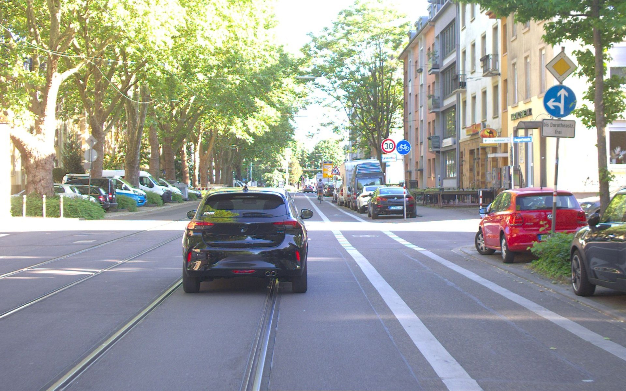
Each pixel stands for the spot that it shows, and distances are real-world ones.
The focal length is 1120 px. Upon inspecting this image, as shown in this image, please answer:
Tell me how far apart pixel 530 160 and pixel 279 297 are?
1382 inches

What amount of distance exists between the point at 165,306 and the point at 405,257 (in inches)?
416

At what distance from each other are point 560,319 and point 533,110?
117 ft

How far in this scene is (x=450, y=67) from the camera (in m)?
79.7

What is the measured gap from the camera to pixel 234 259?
14238 millimetres

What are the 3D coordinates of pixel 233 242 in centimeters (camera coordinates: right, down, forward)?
(-99, 65, 1434)

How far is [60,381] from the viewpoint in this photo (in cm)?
875

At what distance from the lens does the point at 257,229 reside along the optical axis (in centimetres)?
1416

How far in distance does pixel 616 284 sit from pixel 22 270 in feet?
35.8

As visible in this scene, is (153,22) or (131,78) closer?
(153,22)

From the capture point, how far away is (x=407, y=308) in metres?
14.0

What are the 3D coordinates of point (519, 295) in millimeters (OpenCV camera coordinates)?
(2999, 1482, 16079)

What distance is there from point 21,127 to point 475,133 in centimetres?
3128

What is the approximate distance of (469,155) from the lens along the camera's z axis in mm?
71653

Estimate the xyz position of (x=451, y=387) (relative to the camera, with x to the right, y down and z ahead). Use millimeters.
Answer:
(1058, 1476, 8441)

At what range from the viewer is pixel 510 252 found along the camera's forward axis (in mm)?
22108

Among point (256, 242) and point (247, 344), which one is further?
point (256, 242)

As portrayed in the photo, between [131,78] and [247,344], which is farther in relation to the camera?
[131,78]

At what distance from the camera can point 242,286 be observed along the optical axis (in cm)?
1421

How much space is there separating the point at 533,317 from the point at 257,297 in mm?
3773

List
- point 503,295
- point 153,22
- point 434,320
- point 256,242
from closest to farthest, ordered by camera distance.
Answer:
point 434,320
point 256,242
point 503,295
point 153,22

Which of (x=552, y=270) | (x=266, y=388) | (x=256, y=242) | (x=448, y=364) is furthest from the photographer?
(x=552, y=270)

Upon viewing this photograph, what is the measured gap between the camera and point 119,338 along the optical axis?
36.8 feet
